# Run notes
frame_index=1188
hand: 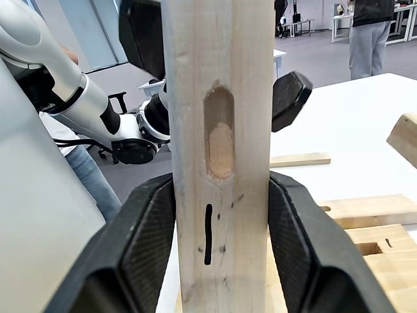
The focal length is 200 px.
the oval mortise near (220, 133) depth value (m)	0.072
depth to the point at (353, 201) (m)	0.252
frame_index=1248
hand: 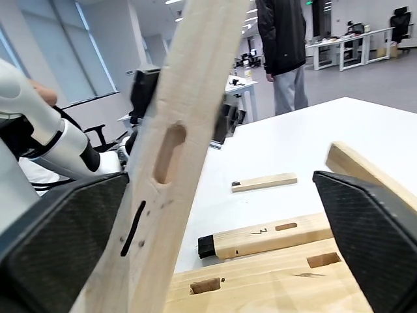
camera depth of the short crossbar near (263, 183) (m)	0.406
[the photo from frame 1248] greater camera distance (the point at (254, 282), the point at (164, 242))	point at (254, 282)
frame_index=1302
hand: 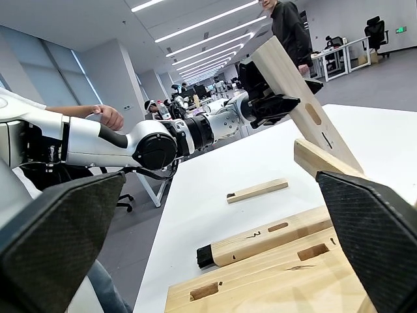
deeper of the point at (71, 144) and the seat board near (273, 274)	point at (71, 144)
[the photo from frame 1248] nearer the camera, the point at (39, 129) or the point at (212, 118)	point at (212, 118)
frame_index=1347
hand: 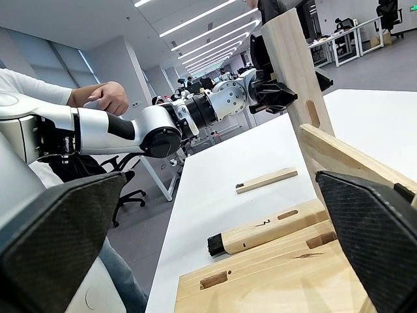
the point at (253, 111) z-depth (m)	0.297
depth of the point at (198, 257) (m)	0.314
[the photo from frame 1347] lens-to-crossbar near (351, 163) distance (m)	0.125
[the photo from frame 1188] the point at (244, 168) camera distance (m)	0.075
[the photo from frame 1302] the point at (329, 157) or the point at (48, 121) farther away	point at (48, 121)
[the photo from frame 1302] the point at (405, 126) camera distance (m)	0.458
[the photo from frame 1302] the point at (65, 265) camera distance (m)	0.064
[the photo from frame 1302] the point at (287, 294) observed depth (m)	0.198
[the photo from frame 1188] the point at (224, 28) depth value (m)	0.063
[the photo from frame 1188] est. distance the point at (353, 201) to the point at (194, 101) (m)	0.266
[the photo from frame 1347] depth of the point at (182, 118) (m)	0.342
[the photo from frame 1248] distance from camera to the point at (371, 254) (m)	0.062
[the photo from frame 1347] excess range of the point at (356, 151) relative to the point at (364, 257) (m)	0.064
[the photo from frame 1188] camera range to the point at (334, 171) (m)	0.339
